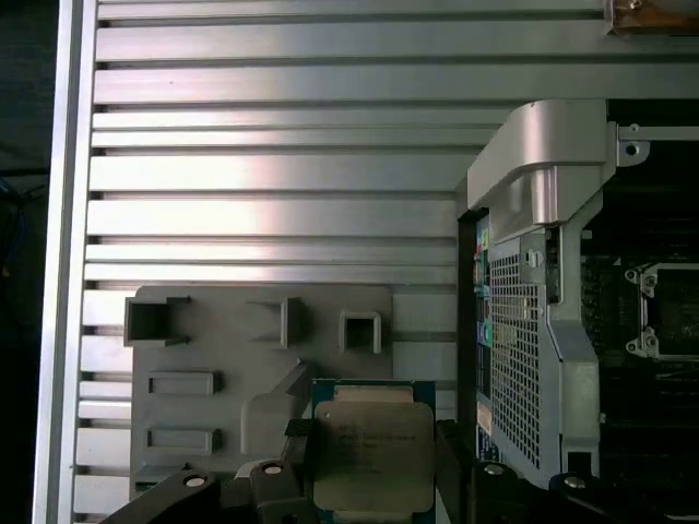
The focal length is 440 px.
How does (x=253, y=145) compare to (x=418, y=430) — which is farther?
(x=253, y=145)

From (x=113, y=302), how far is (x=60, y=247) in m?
0.071

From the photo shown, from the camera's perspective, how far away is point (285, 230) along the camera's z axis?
0.373 metres

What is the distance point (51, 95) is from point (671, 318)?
161.1cm

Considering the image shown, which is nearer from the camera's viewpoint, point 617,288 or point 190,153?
point 617,288

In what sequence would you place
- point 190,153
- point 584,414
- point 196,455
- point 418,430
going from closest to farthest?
point 418,430, point 584,414, point 196,455, point 190,153

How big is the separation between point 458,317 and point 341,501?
0.216 metres

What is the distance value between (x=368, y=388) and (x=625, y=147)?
15.9 cm

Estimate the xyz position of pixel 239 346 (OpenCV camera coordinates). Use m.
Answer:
(-0.090, 0.067, 0.362)

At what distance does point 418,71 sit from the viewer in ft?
1.233

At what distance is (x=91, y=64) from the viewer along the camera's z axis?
0.391 meters

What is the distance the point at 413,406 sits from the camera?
15.3 centimetres

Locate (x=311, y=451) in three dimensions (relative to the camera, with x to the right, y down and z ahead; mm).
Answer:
(-12, 60, 141)

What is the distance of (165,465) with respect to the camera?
35.5 centimetres

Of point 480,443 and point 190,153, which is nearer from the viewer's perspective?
point 480,443

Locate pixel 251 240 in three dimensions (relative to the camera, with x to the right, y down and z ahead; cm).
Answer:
(-8.3, -2.2, 37.6)

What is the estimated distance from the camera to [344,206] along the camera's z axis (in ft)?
1.219

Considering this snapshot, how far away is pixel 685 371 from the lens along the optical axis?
0.327 metres

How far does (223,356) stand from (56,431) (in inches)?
6.52

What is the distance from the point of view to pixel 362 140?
0.374 meters

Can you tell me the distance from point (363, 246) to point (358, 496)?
239mm

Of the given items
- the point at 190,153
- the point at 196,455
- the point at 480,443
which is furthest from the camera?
the point at 190,153

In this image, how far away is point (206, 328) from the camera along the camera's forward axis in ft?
1.197
